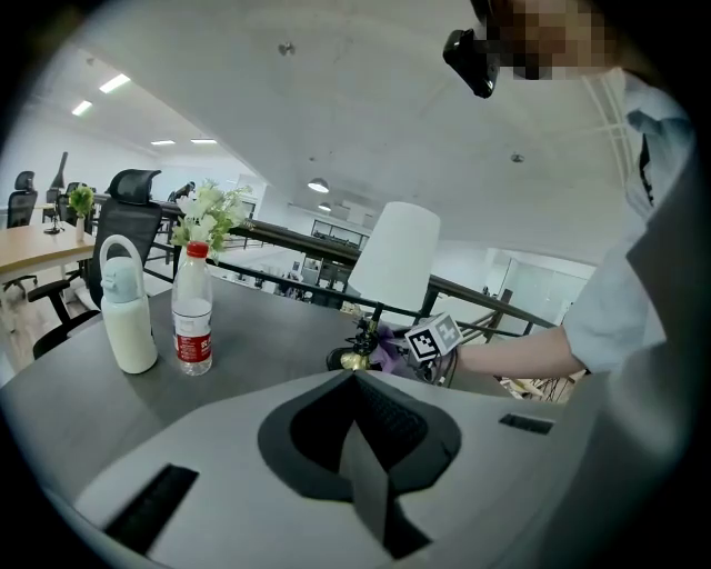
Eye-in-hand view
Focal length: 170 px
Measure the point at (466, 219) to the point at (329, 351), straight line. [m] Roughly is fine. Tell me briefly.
Around 5.7 m, point to point.
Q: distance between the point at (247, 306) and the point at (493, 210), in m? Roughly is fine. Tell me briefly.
Straight line: 5.3 m.
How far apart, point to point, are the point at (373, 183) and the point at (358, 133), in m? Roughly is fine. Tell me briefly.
~2.1 m
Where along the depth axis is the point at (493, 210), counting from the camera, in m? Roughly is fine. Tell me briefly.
It's 3.4 m away.
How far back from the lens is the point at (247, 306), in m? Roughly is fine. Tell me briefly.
Somewhere near 0.5 m.
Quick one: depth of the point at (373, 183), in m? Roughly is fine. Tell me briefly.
The point at (373, 183) sits about 4.8 m away.
